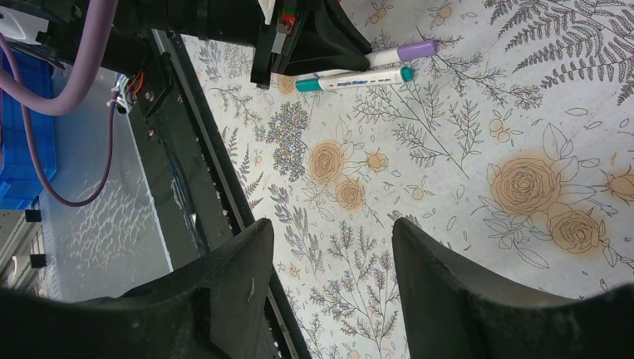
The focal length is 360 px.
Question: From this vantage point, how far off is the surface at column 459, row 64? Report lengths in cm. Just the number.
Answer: 27.7

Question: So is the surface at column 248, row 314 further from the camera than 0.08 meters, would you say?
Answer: Yes

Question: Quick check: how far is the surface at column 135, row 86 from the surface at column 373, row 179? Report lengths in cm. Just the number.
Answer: 45.1

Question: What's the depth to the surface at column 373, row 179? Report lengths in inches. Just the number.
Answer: 12.3

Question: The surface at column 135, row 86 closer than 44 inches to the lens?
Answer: Yes

